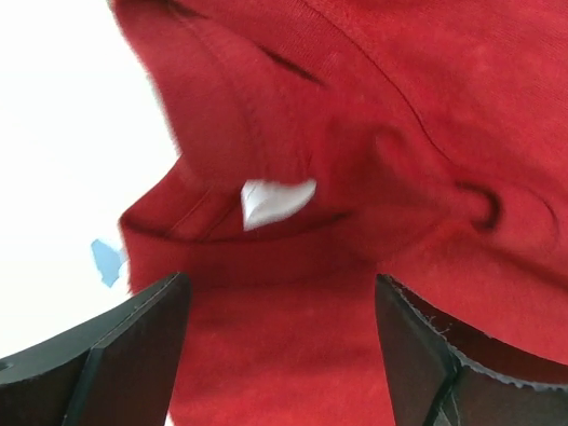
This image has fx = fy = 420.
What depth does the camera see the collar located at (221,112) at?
0.099 metres
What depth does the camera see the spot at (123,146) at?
0.148 metres
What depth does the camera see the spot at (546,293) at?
0.161 metres
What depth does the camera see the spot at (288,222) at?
0.150 metres
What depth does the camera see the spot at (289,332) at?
0.168 metres
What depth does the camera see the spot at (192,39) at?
0.103 metres
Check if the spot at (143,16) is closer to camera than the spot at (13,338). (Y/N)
Y
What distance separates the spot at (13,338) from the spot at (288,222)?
0.127 metres
